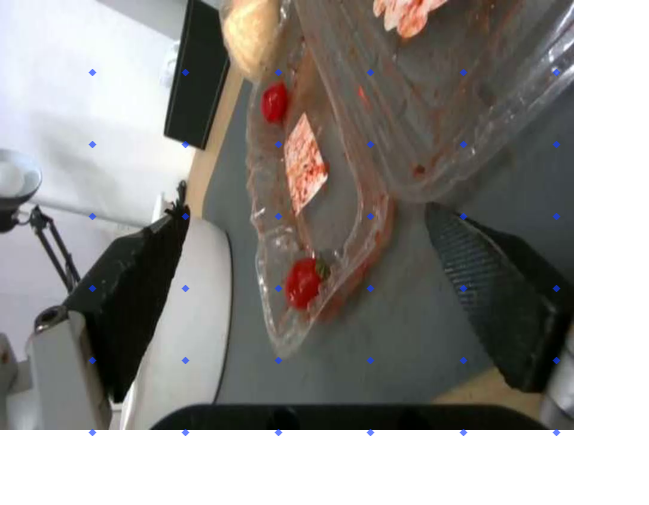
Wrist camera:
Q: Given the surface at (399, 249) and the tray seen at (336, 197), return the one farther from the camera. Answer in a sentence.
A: The tray seen at (336, 197) lies farther out.
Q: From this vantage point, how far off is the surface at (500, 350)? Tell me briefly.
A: Approximately 3.3 inches.
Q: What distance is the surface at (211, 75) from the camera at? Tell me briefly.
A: Approximately 23.2 inches.
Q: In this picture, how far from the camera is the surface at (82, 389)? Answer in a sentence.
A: It's 2.3 inches away.
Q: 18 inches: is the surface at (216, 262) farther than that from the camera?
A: no
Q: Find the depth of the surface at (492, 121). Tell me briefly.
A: 4.4 inches or so.
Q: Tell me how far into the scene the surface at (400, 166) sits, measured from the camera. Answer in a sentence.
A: The surface at (400, 166) sits about 5.8 inches away.
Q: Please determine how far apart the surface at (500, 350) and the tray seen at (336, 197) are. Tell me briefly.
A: Roughly 4.7 inches in a straight line.
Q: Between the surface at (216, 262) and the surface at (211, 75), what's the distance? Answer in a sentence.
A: That's roughly 14.3 inches.
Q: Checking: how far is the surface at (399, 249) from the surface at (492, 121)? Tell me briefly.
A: 2.2 inches or so.
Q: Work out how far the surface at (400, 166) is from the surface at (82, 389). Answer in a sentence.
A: It comes to 5.5 inches.
